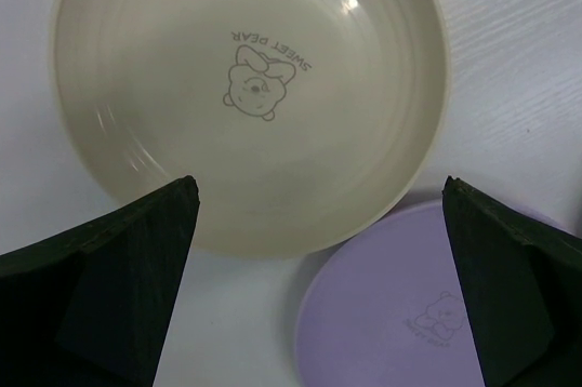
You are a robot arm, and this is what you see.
Tell the distance of the fingers tips to the plate at (251, 45). (in inches) Number only. 4.3
